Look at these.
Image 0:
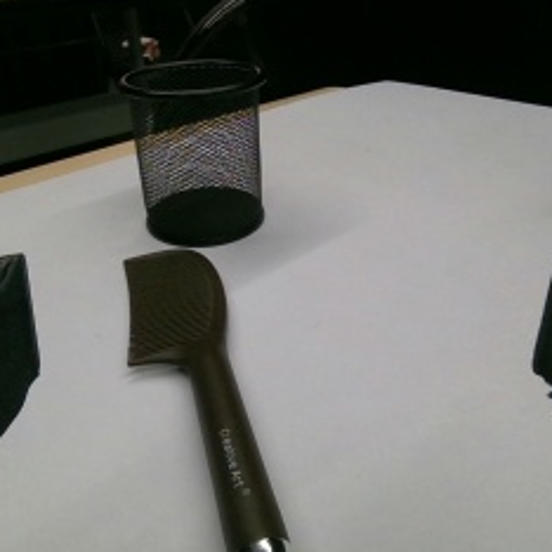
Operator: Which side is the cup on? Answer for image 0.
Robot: Left
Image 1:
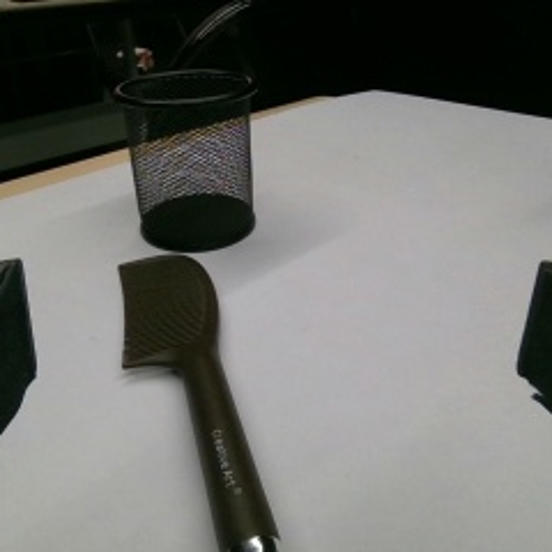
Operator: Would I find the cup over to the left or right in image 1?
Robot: Left
